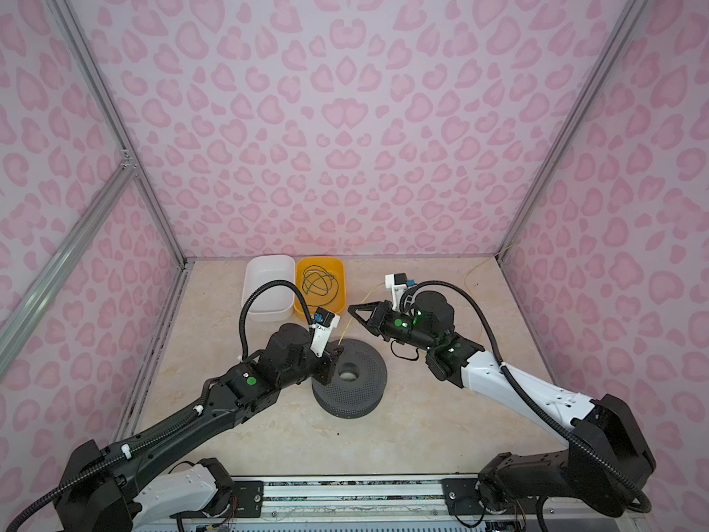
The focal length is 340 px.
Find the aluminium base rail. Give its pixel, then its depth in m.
(332, 507), 0.741 m
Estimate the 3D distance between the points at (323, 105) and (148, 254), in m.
0.698
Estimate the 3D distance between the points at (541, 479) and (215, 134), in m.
1.047
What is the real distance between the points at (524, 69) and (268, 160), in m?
0.687
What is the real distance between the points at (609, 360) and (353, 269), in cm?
74.8
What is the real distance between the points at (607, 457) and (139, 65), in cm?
114.1
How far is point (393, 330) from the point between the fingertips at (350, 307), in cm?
12.4
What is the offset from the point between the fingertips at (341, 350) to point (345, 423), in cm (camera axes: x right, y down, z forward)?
1.6, 20.5, 9.9
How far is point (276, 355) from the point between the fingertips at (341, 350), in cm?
23.2
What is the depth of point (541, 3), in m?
0.719
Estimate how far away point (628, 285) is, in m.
0.765
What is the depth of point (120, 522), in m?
0.418
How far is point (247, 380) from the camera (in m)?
0.555
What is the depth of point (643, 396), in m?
0.733
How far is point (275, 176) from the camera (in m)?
1.021
